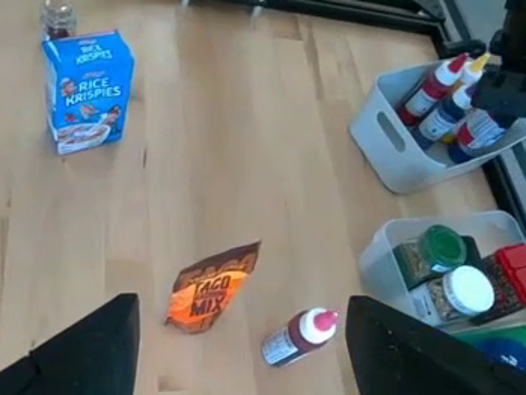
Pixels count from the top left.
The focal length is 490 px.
Looking at a transparency of this image from the side where it reads correctly, is the blue cereal box at 89,58 to the left or right?
(A) right
(B) left
=> B
A card covers exactly one half of the image, right or left. Which half must it be if the blue cereal box at 89,58 is showing?
(A) right
(B) left
=> A
